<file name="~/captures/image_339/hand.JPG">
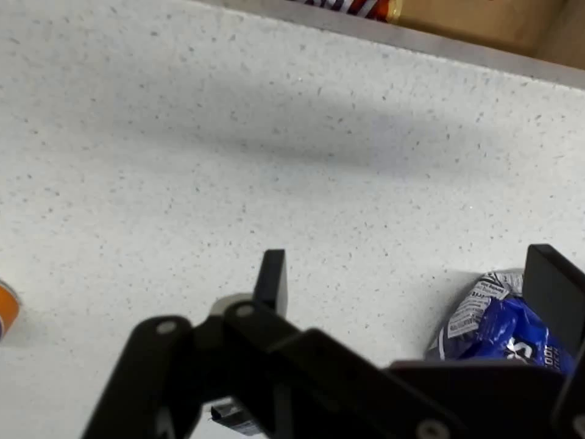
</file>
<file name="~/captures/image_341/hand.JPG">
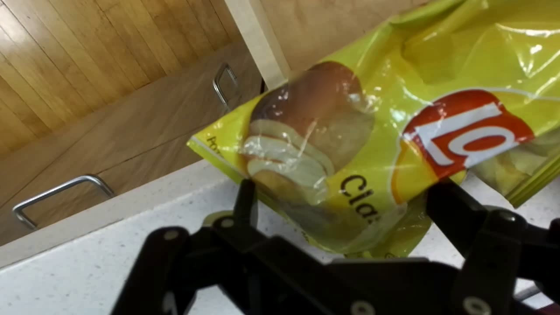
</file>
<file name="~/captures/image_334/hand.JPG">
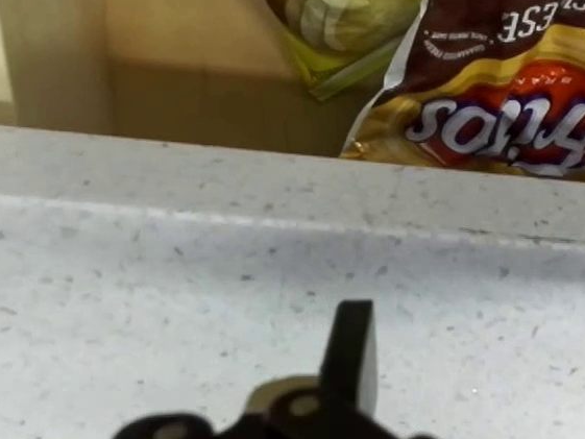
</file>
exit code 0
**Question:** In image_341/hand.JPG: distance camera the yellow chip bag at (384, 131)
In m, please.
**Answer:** 0.116 metres

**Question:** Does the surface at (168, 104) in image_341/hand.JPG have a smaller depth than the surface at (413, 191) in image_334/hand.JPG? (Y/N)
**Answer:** N

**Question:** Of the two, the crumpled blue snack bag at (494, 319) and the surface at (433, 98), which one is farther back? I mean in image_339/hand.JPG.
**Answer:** the crumpled blue snack bag at (494, 319)

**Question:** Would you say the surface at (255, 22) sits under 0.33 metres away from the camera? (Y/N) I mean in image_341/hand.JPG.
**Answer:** Y

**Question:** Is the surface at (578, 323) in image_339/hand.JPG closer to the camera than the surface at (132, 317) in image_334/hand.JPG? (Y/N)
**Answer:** Y

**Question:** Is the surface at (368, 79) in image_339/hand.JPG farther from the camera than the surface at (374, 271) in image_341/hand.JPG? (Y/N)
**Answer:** Y

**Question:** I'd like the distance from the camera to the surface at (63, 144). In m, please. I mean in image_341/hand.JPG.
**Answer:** 0.708 metres

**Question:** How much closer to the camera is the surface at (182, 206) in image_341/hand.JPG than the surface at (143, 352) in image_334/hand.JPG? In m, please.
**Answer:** 0.039 metres

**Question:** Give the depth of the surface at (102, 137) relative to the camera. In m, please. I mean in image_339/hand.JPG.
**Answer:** 0.237 metres

